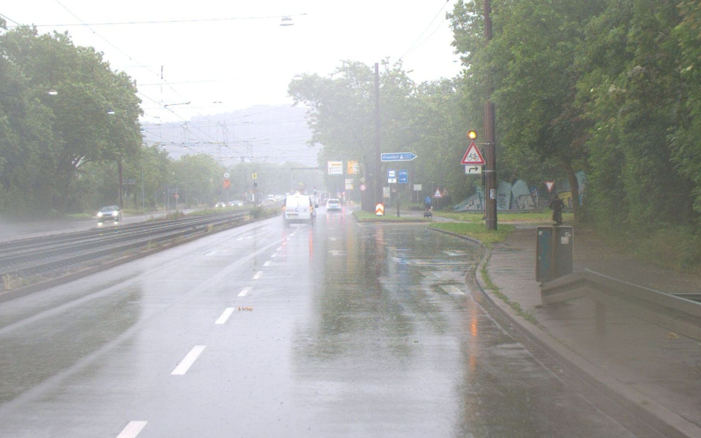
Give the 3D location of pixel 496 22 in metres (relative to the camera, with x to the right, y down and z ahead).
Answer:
(7.06, -9.44, 76.52)

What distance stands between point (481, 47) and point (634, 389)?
68009 millimetres

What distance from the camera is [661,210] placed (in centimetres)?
3688

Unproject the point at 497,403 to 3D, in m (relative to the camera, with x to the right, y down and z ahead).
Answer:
(6.40, 7.97, 68.96)

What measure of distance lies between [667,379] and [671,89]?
2320cm

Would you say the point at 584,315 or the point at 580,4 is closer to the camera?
the point at 584,315

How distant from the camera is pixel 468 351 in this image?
69471 mm

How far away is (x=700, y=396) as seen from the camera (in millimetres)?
11713

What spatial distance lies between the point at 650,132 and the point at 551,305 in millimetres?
16563

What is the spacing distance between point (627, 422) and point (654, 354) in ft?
12.7

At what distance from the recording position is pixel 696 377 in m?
13.2

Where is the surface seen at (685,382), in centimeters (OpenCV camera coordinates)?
(271, 132, 1283)

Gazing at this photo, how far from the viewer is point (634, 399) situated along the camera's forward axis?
38.8 ft

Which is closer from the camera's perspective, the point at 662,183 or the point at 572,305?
the point at 572,305

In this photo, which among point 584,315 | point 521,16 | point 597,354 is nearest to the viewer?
point 597,354

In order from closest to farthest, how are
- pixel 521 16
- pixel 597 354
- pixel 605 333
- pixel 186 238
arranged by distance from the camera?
pixel 597 354
pixel 605 333
pixel 186 238
pixel 521 16

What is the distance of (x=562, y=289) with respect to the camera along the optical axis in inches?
835

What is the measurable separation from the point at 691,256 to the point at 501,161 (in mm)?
37253

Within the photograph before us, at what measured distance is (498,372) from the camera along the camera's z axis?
6905 centimetres

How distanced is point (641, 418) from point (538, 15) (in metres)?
52.9

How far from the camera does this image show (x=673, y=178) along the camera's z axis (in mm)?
36275

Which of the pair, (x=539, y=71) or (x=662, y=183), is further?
(x=539, y=71)

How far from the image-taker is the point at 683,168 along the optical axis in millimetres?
36549
